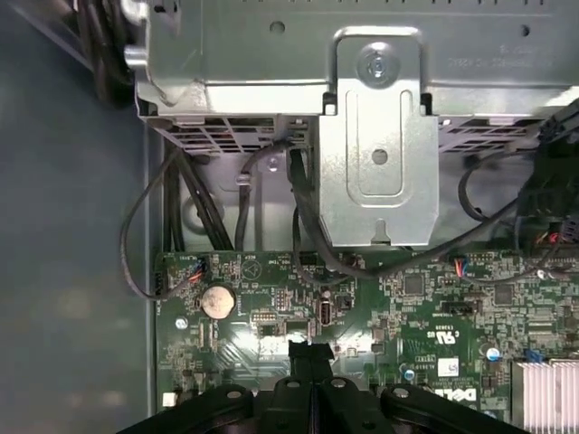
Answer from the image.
- Find the depth of the point at [356, 144]. I need it in inches.
= 5.7
- Range to the point at [374, 345], in inches?
= 8.9
- From where this photo was taken, how far away is the point at [232, 205], in inches?
= 9.5
- Estimate the extra distance from the camera to the point at [425, 284] compared with the point at [314, 101]. I need it in inches.
= 3.3
- does the point at [149, 293] exceed 11 inches in distance from the camera
(yes/no)
= no
- For this image, determine the depth of the point at [163, 261]. I need it in inches.
= 8.9
- Distance of the point at [163, 261] relative to the point at [232, 205], in inches?
= 2.3
- The point at [425, 284] to the point at [356, 144], how far, in inches?
= 5.0
